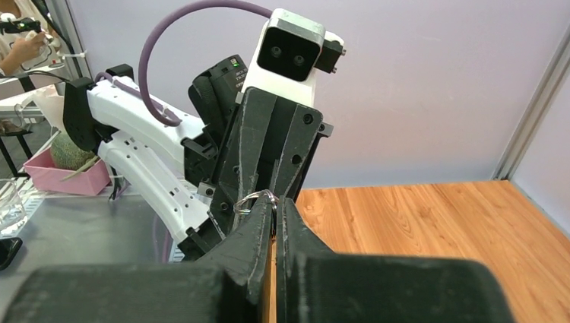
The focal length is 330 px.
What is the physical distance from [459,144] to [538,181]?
0.659 ft

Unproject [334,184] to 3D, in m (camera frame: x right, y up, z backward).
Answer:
(0.134, -0.062, -0.886)

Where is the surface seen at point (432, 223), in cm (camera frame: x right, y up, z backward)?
(32.8, -13.8, -73.4)

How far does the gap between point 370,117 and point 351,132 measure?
0.186 feet

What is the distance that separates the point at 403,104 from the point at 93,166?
2.429 ft

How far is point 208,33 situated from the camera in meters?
0.644

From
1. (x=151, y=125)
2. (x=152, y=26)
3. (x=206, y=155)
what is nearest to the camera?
(x=206, y=155)

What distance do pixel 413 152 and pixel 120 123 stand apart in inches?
27.32

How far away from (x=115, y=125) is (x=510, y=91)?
84.2 cm

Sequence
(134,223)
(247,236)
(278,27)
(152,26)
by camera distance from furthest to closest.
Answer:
(134,223)
(152,26)
(278,27)
(247,236)

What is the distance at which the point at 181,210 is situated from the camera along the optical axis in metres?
0.494

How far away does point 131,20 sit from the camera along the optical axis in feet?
2.016

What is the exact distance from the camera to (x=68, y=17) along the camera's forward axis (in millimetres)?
586

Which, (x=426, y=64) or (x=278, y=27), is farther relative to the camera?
(x=426, y=64)

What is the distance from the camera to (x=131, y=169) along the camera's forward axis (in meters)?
0.486

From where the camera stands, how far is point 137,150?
19.37 inches

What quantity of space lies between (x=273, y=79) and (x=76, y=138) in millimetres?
393

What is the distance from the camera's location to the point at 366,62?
28.00 inches

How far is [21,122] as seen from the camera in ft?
3.919

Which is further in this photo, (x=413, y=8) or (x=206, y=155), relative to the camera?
(x=413, y=8)

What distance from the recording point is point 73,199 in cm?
76.2

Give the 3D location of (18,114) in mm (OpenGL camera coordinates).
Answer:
(-935, 166, -1105)

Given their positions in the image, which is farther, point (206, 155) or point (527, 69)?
point (527, 69)
